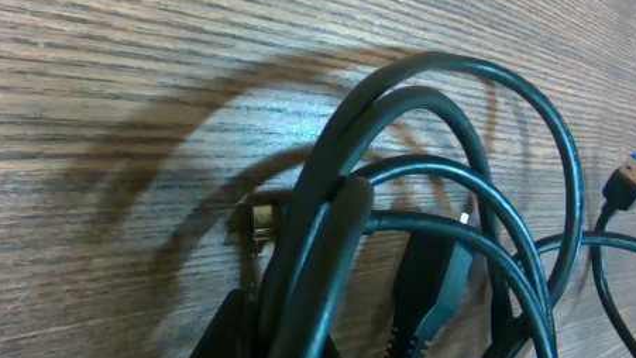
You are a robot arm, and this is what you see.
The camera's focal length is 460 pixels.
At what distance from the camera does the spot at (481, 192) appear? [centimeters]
Around 14.7 cm.

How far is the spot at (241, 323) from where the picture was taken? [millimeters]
Approximately 78 mm.

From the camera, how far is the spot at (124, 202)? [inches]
I'd estimate 3.6 in.

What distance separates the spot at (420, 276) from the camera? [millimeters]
It's 150 mm away.

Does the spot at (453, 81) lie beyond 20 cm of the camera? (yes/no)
no

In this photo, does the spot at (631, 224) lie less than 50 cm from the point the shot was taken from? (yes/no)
yes

